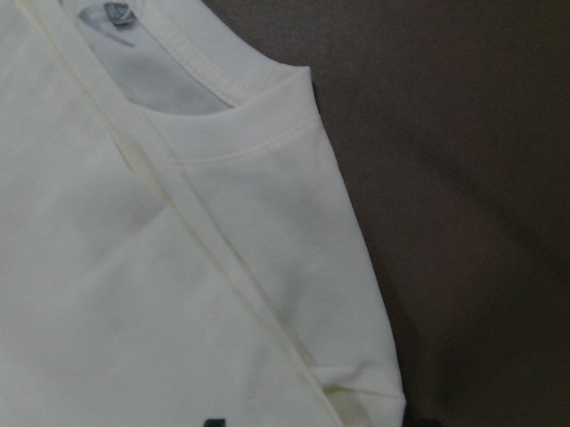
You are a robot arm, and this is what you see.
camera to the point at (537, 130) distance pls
163 mm
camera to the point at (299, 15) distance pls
186 mm
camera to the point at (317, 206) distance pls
173 mm
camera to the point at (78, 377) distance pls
185 mm
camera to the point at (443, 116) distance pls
170 mm
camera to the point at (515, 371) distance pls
154 mm
